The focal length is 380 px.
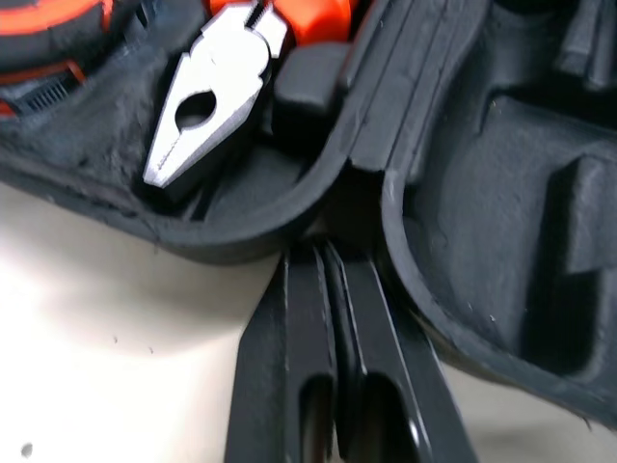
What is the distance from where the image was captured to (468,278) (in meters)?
0.088

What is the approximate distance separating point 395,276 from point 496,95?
76 mm

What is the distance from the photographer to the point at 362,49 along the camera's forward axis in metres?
0.085

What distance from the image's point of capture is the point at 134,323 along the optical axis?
10.0cm

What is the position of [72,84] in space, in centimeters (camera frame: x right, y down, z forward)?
(-5.6, -3.4, 8.9)

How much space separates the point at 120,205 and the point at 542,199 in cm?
9.9

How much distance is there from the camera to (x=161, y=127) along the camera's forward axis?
0.269ft

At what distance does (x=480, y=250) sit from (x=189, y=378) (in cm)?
7.8

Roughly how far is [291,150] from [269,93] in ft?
0.050

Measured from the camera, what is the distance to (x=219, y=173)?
0.091 meters

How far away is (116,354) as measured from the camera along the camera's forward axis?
3.85 inches

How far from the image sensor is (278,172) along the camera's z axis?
9.4cm

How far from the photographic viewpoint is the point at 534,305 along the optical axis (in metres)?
0.085

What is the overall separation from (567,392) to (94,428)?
0.333ft

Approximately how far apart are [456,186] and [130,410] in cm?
10.0

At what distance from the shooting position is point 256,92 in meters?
0.088

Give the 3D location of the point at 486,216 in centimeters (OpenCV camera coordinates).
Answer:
(4.5, -0.3, 9.5)

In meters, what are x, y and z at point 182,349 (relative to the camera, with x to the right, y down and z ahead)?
(-0.032, 0.030, 0.096)
